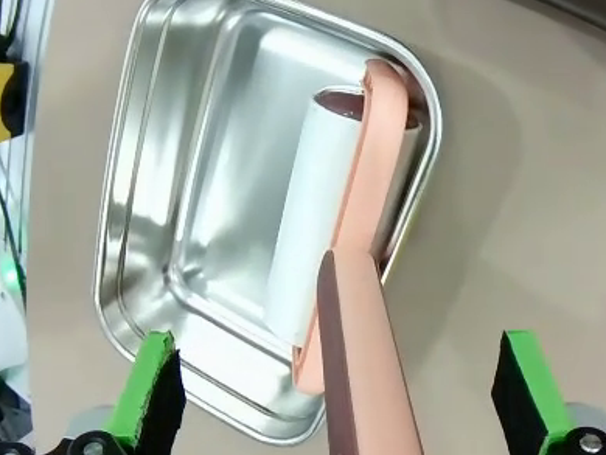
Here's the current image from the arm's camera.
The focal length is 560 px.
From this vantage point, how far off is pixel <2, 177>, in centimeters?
about 58.9 cm

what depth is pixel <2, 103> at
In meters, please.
about 0.499 m

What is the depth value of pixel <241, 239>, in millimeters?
about 285 mm

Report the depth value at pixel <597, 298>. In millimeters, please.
about 218 mm

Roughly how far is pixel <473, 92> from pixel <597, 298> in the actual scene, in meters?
about 0.104 m

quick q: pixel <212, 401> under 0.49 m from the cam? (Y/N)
Y

